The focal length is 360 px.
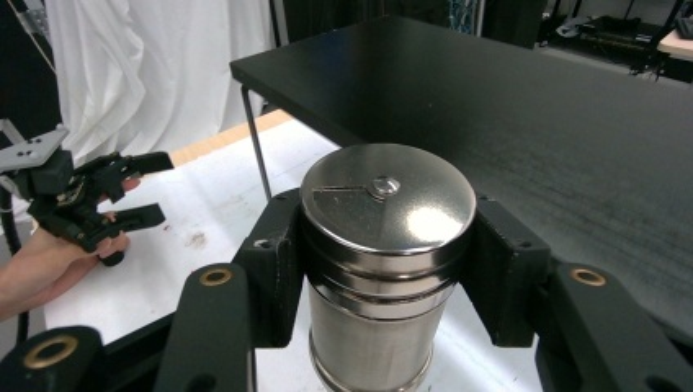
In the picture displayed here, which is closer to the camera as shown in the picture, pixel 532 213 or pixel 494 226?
pixel 494 226

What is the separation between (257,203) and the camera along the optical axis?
49.6cm

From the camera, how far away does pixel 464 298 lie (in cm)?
36.7

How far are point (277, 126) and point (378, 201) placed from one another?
0.604m

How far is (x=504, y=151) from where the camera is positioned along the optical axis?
7.50 inches

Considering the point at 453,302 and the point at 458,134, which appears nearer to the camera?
the point at 458,134

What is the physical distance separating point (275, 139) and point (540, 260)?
0.582 metres

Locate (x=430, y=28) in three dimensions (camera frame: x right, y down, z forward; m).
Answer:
(0.085, -0.168, 0.357)

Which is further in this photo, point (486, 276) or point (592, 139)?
point (592, 139)

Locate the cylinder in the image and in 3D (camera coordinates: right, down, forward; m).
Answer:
(383,262), at (0.007, 0.013, 0.070)

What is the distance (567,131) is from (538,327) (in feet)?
0.561

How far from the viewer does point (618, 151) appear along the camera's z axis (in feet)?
0.609

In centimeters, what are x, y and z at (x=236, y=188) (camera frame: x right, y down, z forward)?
(-16.2, -0.9, 52.3)

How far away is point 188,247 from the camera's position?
0.440 metres

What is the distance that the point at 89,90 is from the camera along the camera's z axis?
142.3cm

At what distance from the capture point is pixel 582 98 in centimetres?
23.1

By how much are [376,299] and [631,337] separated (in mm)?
42

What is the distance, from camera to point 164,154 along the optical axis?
41.2cm
